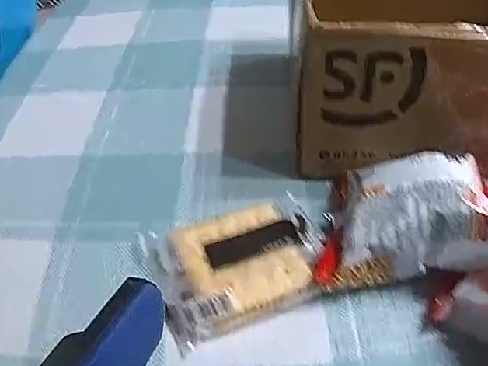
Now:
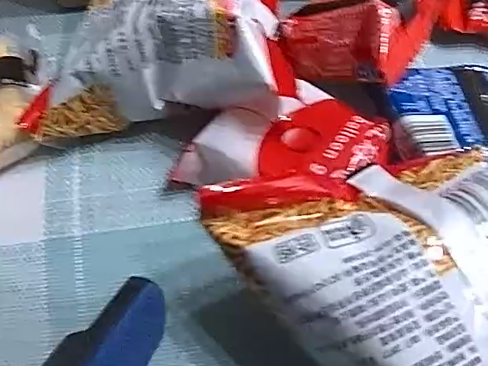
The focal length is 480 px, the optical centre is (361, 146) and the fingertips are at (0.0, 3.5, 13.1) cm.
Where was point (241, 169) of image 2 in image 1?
[487, 314]
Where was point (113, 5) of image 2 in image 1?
[389, 196]
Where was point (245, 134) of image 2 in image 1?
[486, 290]
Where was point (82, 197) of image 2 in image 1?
[360, 331]
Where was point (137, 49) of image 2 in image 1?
[418, 232]
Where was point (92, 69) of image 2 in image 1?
[383, 244]
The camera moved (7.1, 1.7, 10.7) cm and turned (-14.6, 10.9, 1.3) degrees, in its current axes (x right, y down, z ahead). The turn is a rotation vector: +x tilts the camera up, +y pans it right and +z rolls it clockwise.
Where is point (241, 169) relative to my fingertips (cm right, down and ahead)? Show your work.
In image 1: (487, 314)
Lens distortion: too large to triangulate
Estimated depth ≈ 18.6 cm
Right of the camera ≈ -4.8 cm
Down from the camera ≈ 0.9 cm
From the fingertips = (right, down, depth) − fingertips = (-4.8, 0.9, 18.6) − (0.0, 3.5, 13.1) = (-4.8, -2.6, 5.5) cm
Between the fingers? no
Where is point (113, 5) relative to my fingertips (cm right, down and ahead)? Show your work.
In image 1: (389, 196)
Lens distortion: too large to triangulate
Estimated depth ≈ 18.6 cm
Right of the camera ≈ -11.0 cm
Down from the camera ≈ -6.3 cm
From the fingertips = (right, down, depth) − fingertips = (-11.0, -6.3, 18.6) − (0.0, 3.5, 13.1) = (-11.0, -9.8, 5.5) cm
Between the fingers? no
